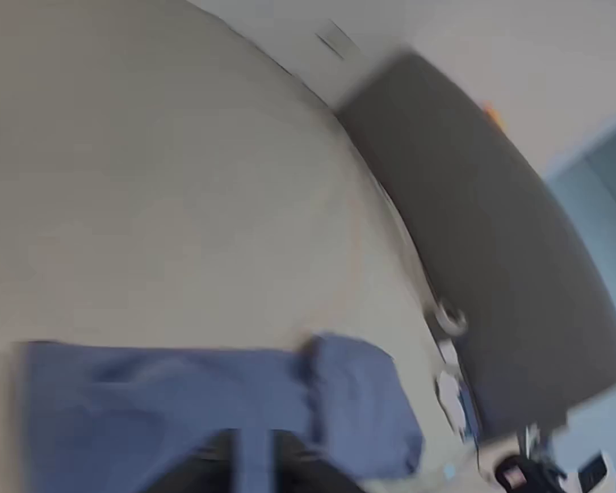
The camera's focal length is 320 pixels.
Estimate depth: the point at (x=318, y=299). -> around 0.44 meters
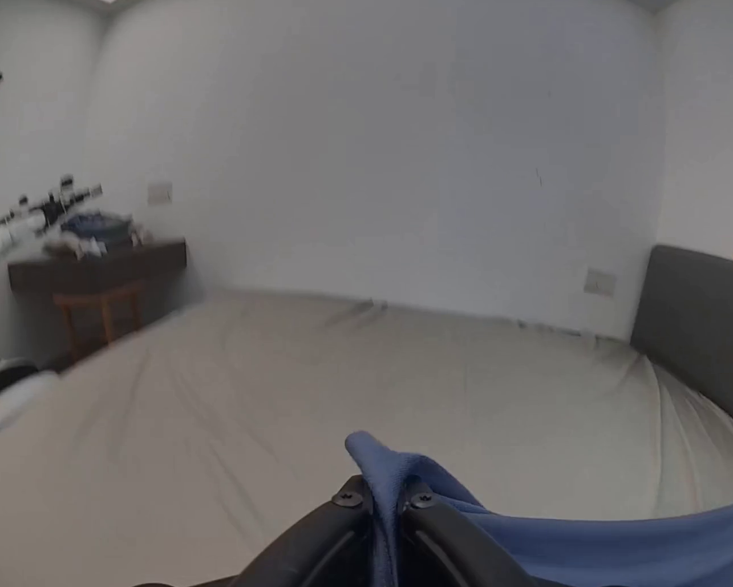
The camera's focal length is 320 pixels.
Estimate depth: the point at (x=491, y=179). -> around 1.24 meters
